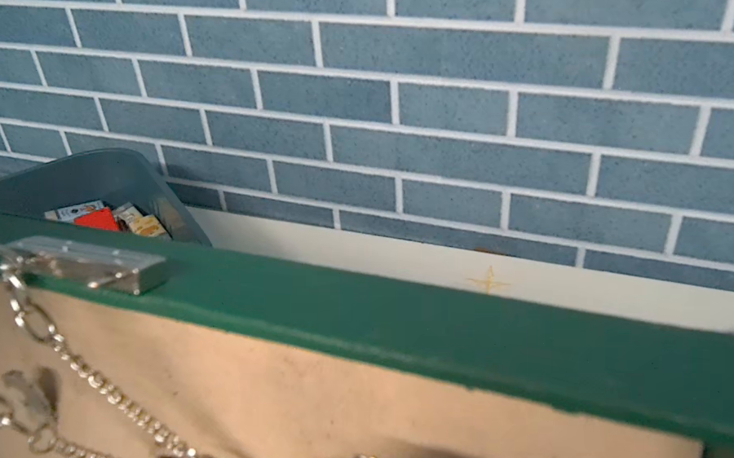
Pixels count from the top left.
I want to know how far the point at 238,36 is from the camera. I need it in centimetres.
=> 44.9 centimetres.
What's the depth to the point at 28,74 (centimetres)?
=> 55.5 centimetres.
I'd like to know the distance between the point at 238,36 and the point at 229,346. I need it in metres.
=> 0.390 metres.
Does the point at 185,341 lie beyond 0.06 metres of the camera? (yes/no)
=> Yes.
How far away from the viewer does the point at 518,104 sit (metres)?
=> 0.398 metres.
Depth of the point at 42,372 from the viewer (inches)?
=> 5.2 inches.
